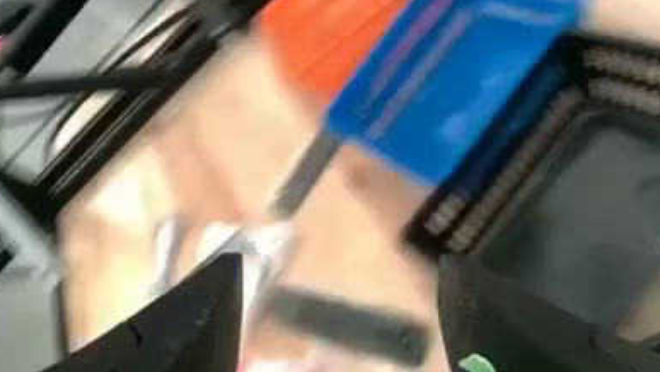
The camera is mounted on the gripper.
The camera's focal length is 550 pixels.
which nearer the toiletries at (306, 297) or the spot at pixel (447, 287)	the spot at pixel (447, 287)
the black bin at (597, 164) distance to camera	33 centimeters
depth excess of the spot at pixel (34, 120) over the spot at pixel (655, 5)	37 centimeters
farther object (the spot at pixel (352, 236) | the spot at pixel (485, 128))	the spot at pixel (352, 236)
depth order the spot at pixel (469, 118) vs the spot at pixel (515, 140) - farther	the spot at pixel (469, 118)
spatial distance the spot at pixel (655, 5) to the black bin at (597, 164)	11 centimeters
